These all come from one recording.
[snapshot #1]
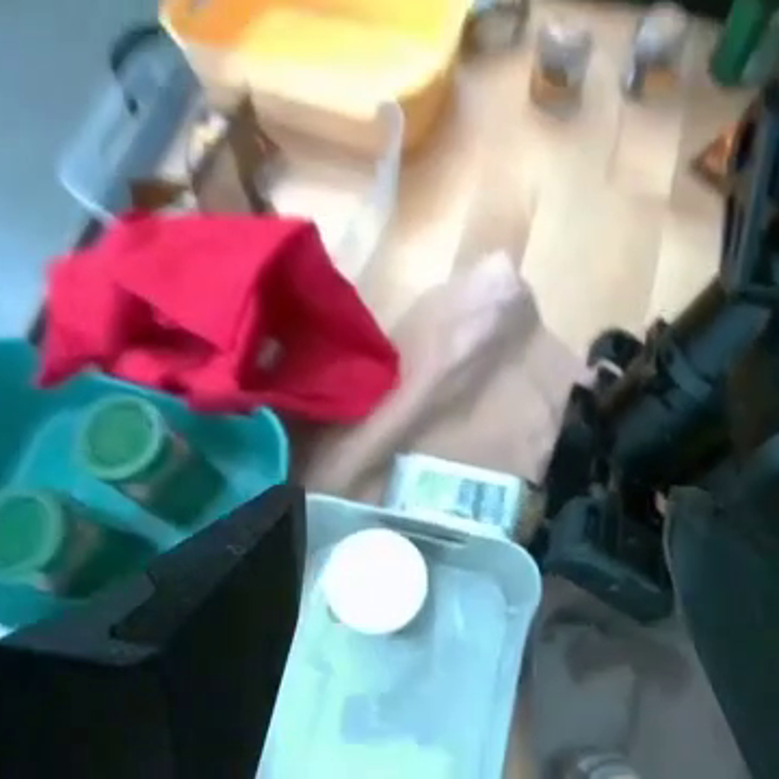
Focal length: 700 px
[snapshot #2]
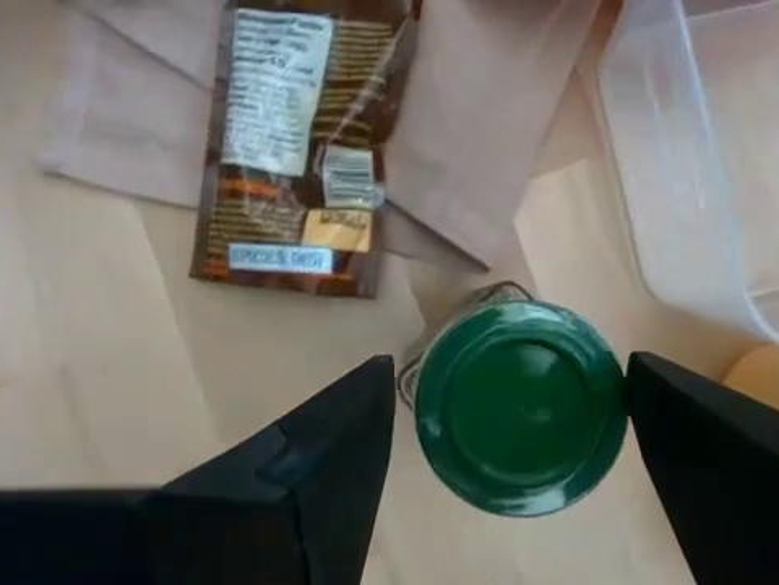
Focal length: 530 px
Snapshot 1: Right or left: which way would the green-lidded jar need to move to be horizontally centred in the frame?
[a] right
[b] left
a
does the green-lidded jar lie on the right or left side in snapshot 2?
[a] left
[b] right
b
